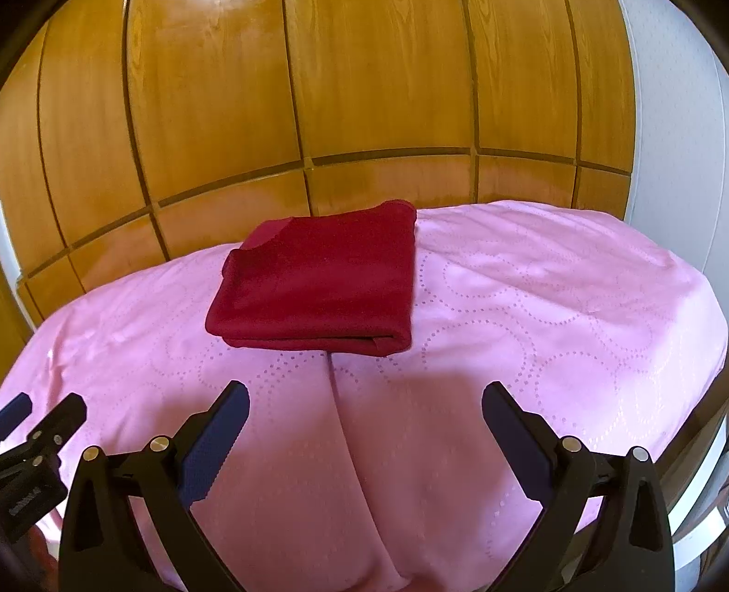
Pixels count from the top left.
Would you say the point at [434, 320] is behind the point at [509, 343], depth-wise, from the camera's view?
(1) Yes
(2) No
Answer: 1
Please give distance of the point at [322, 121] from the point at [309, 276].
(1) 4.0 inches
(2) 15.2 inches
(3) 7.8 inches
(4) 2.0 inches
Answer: 2
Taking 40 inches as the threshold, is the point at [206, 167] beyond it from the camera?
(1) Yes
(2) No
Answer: 2
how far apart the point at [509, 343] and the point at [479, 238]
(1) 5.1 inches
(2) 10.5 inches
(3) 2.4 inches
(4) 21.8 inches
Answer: 2
